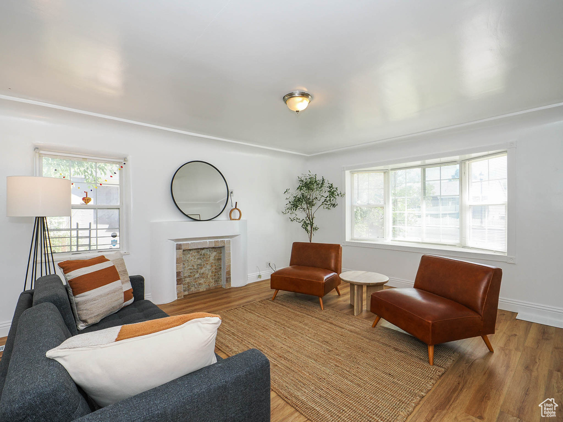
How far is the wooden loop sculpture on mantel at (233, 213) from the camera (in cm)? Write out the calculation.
Edges: (236, 201), (236, 220)
True size ≈ 32.9 cm
Size in the image = 220 - 201 = 19 px
Focal length ≈ 280 px
Distance = focal length * true size / size in the image = 280 * 32.9 / 19 = 484.8 cm
